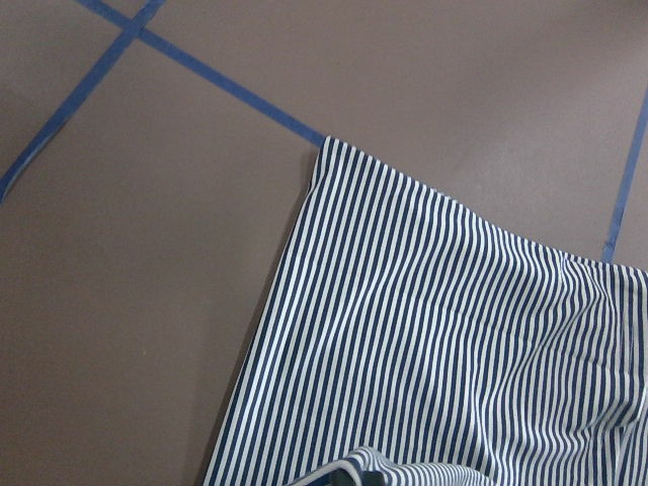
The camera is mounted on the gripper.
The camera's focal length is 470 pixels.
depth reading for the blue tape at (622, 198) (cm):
39.9
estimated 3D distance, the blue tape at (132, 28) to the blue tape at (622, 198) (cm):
41.0
